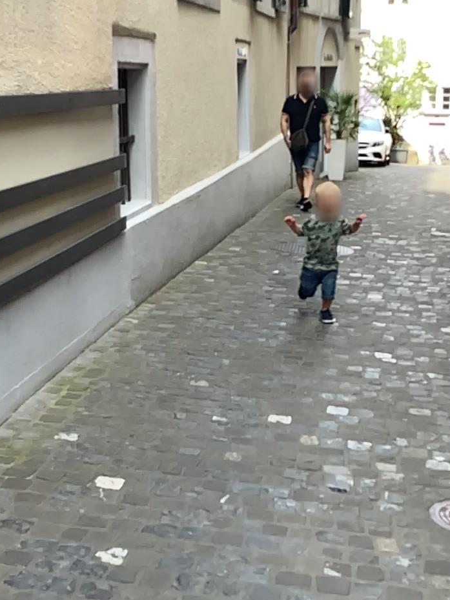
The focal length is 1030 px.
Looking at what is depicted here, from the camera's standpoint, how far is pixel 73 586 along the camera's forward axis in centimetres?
282

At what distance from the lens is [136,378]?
478 centimetres

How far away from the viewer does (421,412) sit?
452 centimetres

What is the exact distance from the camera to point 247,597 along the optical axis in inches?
112

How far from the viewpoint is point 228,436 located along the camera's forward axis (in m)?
4.10

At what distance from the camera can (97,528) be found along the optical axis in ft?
10.5

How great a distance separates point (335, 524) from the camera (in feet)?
11.0

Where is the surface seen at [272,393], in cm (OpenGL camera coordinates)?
(21, -42, -470)

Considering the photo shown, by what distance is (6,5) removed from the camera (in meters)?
4.03

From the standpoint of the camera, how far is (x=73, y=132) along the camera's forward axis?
490 cm
